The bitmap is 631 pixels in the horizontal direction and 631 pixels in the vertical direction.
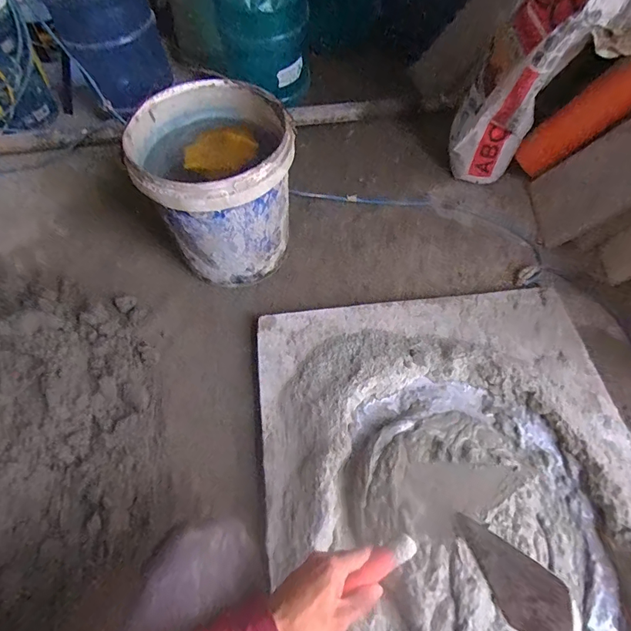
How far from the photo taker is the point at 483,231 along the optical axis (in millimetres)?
1028

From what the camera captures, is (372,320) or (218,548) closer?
(218,548)

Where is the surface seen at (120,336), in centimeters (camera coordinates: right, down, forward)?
(-39.8, 4.4, 84.8)

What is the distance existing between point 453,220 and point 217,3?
2.488ft

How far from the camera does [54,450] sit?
0.684m

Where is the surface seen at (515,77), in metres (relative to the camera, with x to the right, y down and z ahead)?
(0.406, -0.484, 0.866)

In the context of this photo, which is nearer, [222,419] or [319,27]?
[222,419]

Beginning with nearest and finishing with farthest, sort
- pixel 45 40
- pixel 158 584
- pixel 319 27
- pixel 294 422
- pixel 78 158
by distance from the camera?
pixel 158 584 < pixel 294 422 < pixel 78 158 < pixel 45 40 < pixel 319 27

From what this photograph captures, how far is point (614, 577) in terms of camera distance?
612 mm

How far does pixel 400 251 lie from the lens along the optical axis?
0.988m

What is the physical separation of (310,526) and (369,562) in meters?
0.198

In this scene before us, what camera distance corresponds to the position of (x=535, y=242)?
99.5 centimetres

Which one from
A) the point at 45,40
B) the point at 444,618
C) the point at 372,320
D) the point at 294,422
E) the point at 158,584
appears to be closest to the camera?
the point at 158,584

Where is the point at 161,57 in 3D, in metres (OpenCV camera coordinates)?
(-0.444, -0.741, 1.212)

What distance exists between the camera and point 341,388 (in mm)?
748

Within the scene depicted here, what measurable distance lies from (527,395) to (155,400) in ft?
2.255

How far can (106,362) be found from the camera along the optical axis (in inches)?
31.54

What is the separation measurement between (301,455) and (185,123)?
2.262 ft

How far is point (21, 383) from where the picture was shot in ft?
2.322

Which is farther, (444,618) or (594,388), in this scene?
(594,388)

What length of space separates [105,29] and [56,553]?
3.872 ft

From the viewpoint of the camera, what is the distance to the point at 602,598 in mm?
602

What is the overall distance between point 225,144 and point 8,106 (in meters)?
0.683
